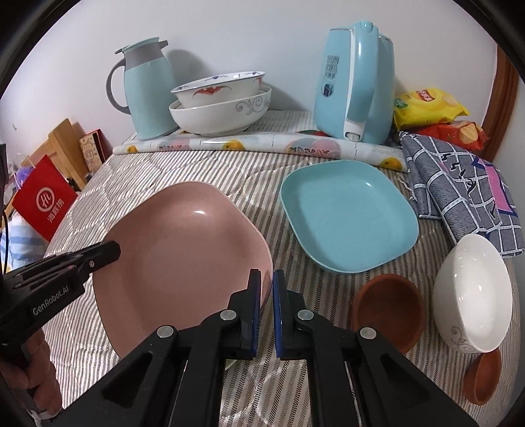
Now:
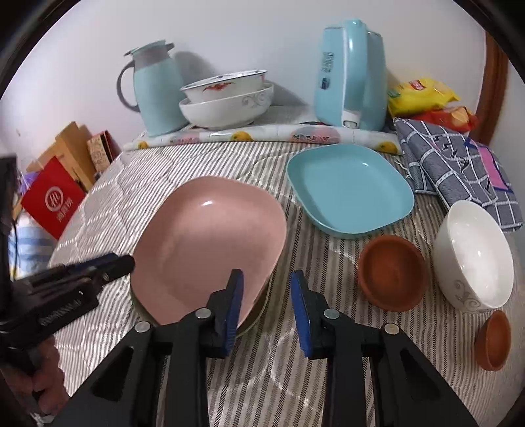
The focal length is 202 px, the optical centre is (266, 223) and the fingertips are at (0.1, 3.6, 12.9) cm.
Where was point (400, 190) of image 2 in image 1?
[404, 218]
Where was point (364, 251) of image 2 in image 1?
[360, 294]
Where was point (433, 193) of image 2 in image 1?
[438, 218]
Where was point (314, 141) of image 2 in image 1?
[312, 154]
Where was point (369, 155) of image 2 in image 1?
[372, 176]
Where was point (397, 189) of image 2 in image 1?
[401, 218]
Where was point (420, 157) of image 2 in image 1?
[427, 179]
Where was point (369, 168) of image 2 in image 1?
[372, 192]
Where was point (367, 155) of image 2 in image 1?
[370, 176]
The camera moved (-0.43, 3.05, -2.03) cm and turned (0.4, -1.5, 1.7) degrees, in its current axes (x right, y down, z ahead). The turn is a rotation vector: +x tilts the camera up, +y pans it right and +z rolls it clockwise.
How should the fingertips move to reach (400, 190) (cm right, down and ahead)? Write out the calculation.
Same point in image 1: (404, 218)
Lens distortion: too large to triangulate
Estimated depth: about 20.6 cm
Right of the camera: about 16.5 cm
Down from the camera: about -4.2 cm
From the fingertips = (right, down, depth) - fingertips = (16.5, -4.2, 20.6) - (0.1, 3.6, 12.9) = (16.4, -7.8, 7.7) cm
Is that point where the fingertips would close? no
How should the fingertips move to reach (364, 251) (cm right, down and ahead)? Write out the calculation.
Same point in image 1: (360, 294)
Lens distortion: too large to triangulate
Estimated depth: about 16.0 cm
Right of the camera: about 8.5 cm
Down from the camera: about 2.4 cm
From the fingertips = (right, down, depth) - fingertips = (8.5, 2.4, 16.0) - (0.1, 3.6, 12.9) = (8.4, -1.2, 3.1) cm
Is that point where the fingertips would close? no
